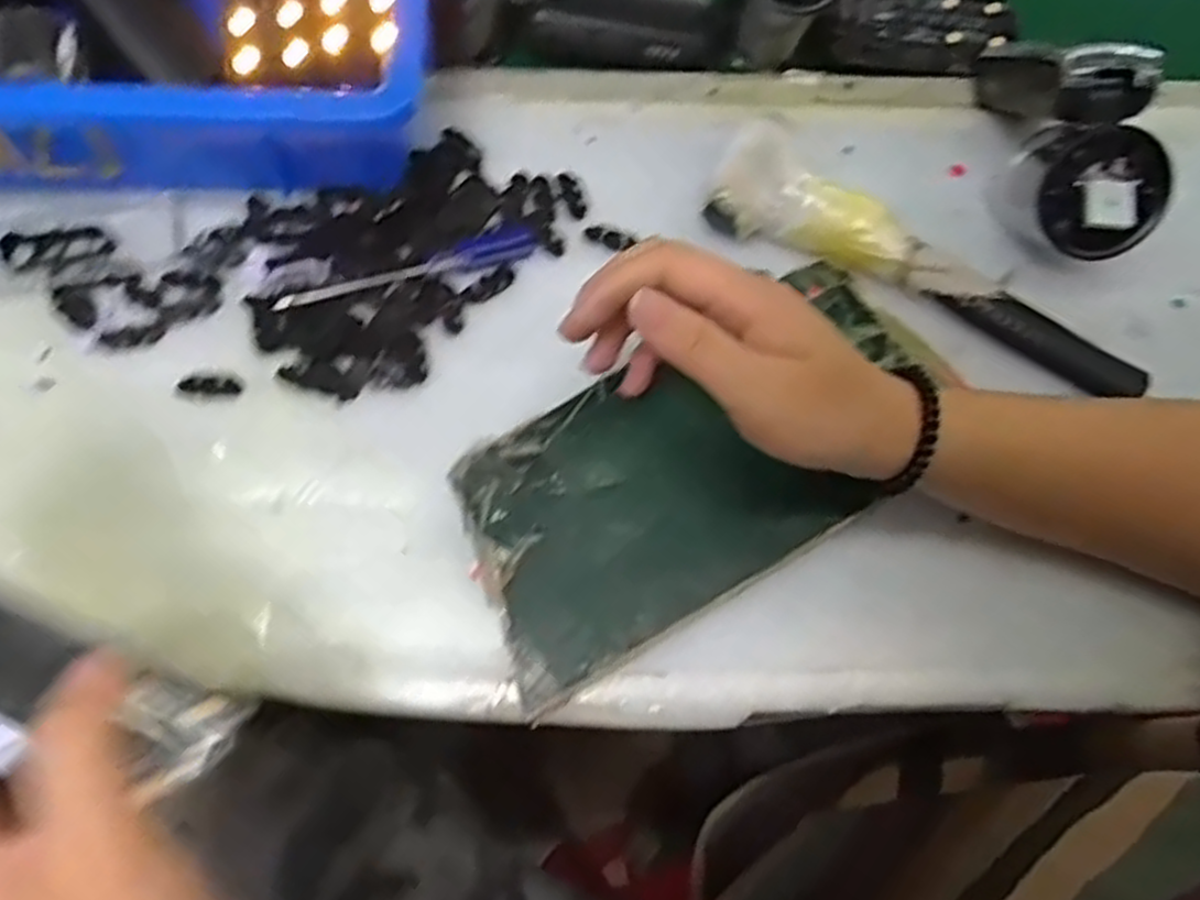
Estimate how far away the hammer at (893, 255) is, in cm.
39.9
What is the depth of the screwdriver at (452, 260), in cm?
40.7
